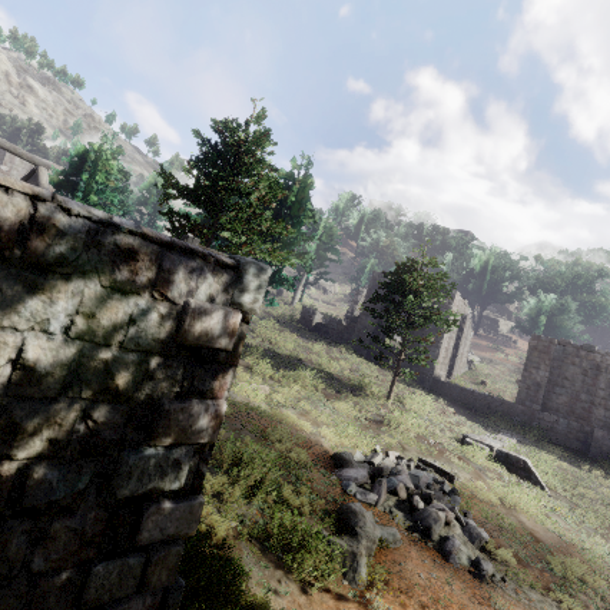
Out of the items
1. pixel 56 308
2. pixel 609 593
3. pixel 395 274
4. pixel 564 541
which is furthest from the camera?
pixel 395 274

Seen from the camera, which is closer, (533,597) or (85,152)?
(533,597)

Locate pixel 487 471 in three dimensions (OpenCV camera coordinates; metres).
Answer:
(6.61, 6.08, 18.53)

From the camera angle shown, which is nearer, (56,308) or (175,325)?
(56,308)

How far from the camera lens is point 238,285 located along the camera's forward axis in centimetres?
413

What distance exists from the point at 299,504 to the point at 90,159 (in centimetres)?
2708

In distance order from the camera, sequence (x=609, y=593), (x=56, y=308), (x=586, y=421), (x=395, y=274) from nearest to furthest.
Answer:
(x=56, y=308)
(x=609, y=593)
(x=395, y=274)
(x=586, y=421)

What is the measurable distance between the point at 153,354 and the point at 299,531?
6.29 m

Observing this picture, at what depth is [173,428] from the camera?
3.84 m

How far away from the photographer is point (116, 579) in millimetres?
3730

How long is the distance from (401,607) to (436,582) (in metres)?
1.39

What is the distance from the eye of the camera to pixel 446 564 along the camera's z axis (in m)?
10.7

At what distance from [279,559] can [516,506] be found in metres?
10.9

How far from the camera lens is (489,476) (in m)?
18.3

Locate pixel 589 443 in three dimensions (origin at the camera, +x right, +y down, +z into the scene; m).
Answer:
(15.30, 7.39, 27.88)

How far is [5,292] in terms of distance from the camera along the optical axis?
8.56 ft

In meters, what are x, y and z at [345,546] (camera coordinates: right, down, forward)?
(0.66, 4.31, 8.83)

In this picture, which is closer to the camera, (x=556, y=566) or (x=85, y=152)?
(x=556, y=566)

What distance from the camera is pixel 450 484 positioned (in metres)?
16.2

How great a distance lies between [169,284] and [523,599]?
11.3 meters

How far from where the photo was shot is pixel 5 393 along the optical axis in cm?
275

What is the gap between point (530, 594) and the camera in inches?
454

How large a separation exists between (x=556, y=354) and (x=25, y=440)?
31.1m
